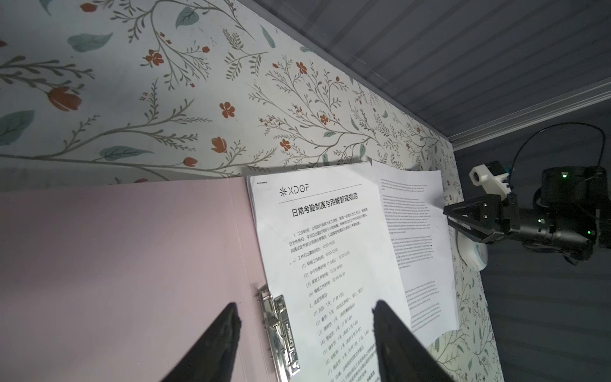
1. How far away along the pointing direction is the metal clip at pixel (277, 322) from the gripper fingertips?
About 7.0 centimetres.
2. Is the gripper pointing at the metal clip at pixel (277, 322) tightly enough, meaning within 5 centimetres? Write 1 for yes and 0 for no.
0
